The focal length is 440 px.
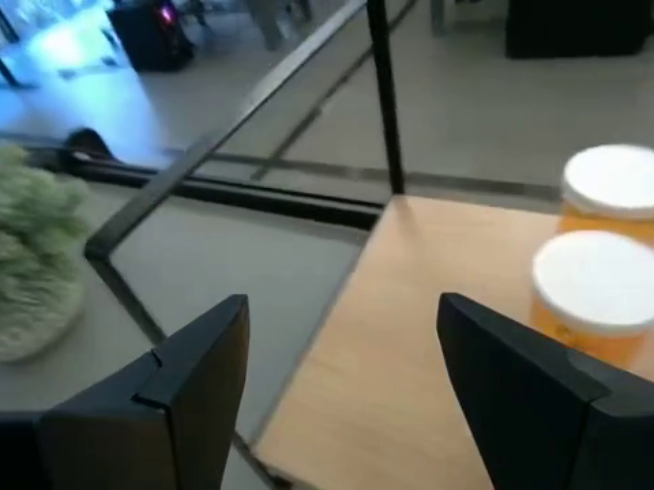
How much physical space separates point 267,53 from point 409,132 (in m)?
1.483

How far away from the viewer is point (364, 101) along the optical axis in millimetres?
2313

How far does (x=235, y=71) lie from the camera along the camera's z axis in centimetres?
290.0

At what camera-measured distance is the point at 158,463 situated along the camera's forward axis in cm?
5.7

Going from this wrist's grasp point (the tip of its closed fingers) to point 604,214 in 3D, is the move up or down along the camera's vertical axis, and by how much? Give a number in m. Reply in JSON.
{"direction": "up", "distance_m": 0.031}

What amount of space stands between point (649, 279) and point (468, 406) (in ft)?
0.343

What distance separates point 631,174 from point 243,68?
9.857ft

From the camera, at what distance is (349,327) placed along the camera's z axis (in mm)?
245

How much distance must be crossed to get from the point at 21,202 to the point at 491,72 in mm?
2395

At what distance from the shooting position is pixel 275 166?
79.63 inches

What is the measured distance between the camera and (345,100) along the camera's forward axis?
2.355m

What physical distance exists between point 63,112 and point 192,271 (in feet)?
10.740

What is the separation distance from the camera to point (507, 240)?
26.8cm

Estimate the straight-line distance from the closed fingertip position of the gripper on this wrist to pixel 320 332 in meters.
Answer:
0.141

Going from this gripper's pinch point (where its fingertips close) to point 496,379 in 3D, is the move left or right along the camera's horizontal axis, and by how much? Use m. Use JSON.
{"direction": "right", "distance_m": 0.024}

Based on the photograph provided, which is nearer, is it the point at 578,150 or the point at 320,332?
the point at 320,332

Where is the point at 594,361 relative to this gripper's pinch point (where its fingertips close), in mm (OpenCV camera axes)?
(36, 1, -37)

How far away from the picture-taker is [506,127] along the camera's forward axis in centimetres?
191.1

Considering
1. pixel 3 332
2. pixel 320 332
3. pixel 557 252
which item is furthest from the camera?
pixel 3 332

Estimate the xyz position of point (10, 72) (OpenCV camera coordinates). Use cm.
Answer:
(-256.5, -139.7, 346.1)

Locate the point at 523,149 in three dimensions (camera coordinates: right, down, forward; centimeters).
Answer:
(77.7, -38.0, 178.1)

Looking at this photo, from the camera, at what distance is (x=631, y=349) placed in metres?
0.161

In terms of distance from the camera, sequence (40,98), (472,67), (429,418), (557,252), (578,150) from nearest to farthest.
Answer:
(557,252), (429,418), (578,150), (472,67), (40,98)

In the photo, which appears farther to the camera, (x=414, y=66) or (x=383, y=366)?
(x=414, y=66)

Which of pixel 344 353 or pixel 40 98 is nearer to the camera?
pixel 344 353

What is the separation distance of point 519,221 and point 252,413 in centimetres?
20.1

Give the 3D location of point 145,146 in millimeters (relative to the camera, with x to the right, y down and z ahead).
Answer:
(-991, -538, 2378)
